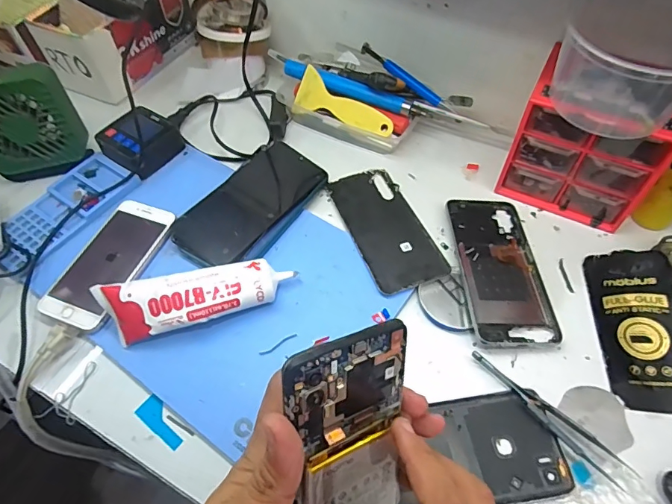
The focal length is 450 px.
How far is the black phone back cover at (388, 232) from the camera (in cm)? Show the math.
Edges: (357, 172), (417, 285)
Real size across the line of sight ≈ 12.9 cm
Size in pixels = √((417 − 357)² + (285 − 172)²) = 128 px
Depth = focal length × real size ÷ size in pixels = 450 × 12.9 ÷ 128 = 45.4 cm
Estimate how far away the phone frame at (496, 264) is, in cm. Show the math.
Edges: (482, 201), (521, 345)
Real size across the line of sight ≈ 14.1 cm
Size in pixels = √((521 − 482)² + (345 − 201)²) = 149 px
Depth = focal length × real size ÷ size in pixels = 450 × 14.1 ÷ 149 = 42.6 cm
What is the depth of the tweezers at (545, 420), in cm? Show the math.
Edges: (472, 353), (639, 477)
Real size across the line of sight ≈ 16.0 cm
Size in pixels = √((639 − 472)² + (477 − 353)²) = 208 px
Depth = focal length × real size ÷ size in pixels = 450 × 16.0 ÷ 208 = 34.6 cm
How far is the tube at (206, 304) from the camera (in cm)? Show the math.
Edges: (100, 305), (296, 274)
Real size across the line of sight ≈ 16.9 cm
Size in pixels = √((296 − 100)² + (305 − 274)²) = 198 px
Depth = focal length × real size ÷ size in pixels = 450 × 16.9 ÷ 198 = 38.4 cm
